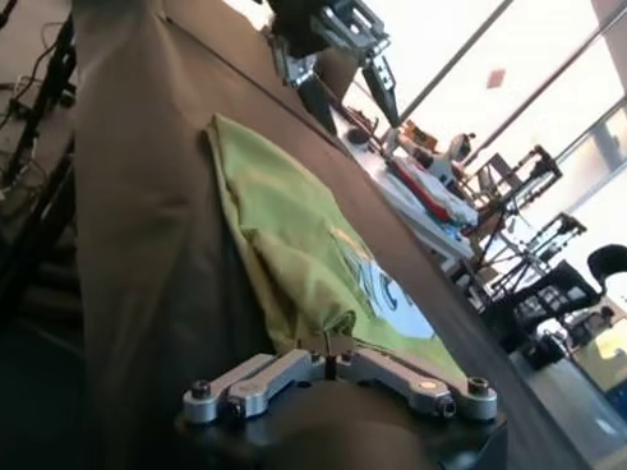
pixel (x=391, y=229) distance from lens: 72cm
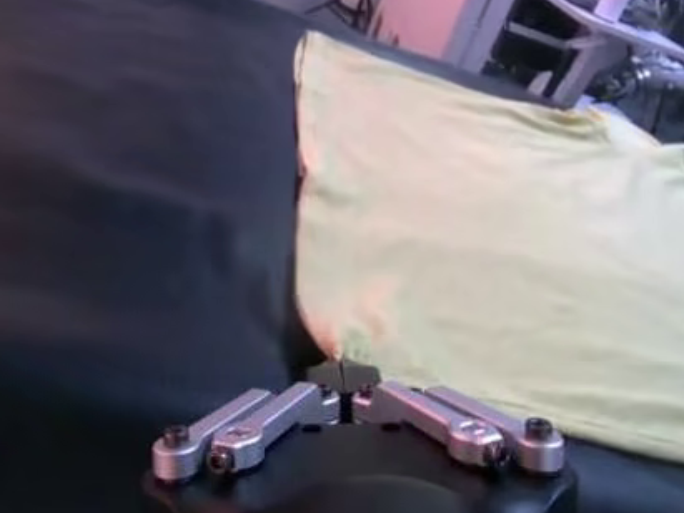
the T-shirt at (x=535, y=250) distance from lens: 41cm
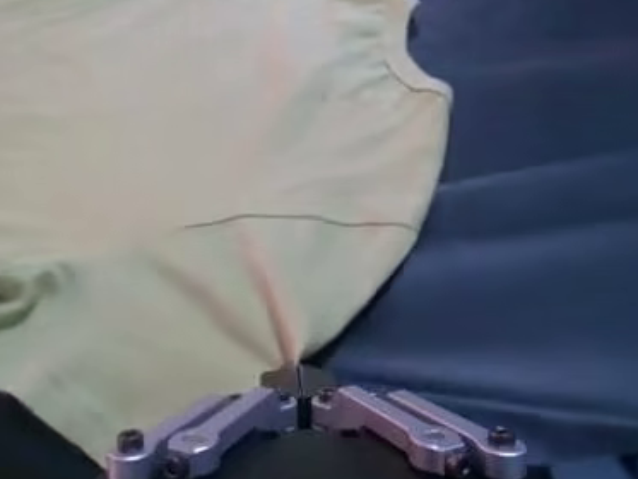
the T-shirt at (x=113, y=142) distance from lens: 36cm
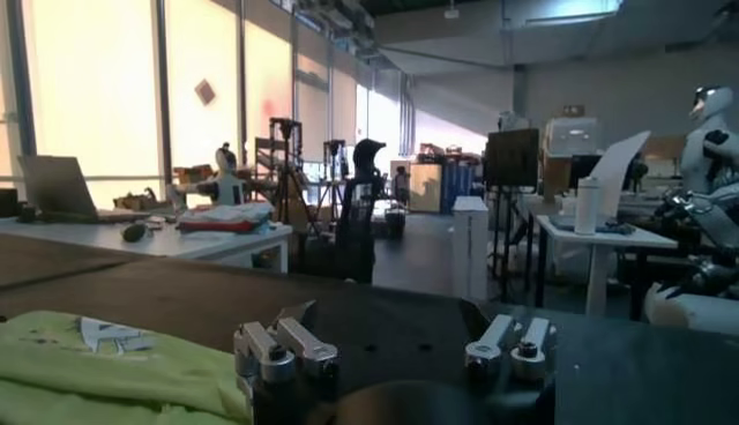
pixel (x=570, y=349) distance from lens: 51cm
